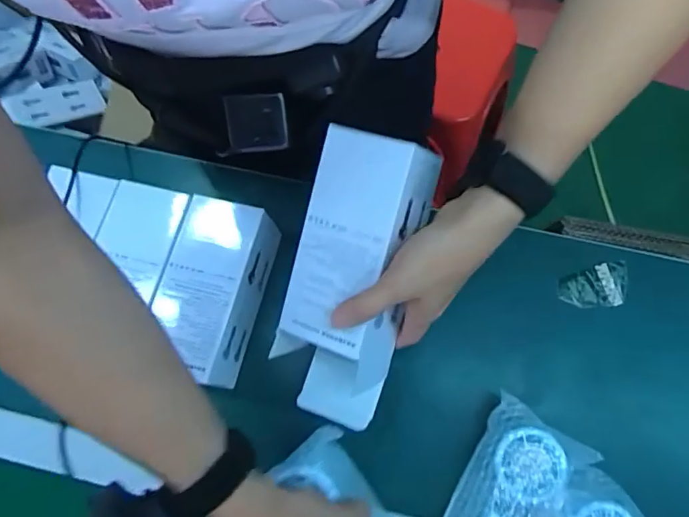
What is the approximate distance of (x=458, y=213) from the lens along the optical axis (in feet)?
1.04

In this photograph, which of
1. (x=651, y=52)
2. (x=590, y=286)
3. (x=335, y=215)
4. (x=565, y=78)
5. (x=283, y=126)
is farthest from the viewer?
(x=590, y=286)

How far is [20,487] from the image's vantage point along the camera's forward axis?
874 mm

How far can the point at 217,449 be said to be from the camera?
31.1cm

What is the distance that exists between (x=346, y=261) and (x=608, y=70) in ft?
0.69

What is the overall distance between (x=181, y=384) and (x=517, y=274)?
0.34 meters

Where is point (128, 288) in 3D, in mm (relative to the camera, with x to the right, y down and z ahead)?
(-132, 19, 309)

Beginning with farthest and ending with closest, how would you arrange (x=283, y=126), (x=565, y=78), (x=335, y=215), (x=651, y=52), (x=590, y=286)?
(x=590, y=286) → (x=283, y=126) → (x=335, y=215) → (x=565, y=78) → (x=651, y=52)

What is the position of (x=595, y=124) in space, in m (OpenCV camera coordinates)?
(0.153, -0.081, 0.282)

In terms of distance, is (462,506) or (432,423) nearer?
(462,506)

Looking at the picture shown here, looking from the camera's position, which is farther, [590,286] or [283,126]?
[590,286]

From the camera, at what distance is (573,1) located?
29.1 cm

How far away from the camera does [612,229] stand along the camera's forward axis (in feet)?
1.65

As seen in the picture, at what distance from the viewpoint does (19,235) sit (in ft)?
0.86

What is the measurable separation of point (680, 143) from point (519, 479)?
4.315ft

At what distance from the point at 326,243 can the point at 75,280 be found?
0.526 feet

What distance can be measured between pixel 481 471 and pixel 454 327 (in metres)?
0.15

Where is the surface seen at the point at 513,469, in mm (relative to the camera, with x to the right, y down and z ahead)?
(134, 168, 373)

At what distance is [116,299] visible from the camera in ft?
0.98

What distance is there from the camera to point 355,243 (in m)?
0.35

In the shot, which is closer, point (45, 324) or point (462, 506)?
point (45, 324)

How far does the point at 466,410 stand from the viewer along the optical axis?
47.4 centimetres

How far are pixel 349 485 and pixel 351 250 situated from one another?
19.9 centimetres
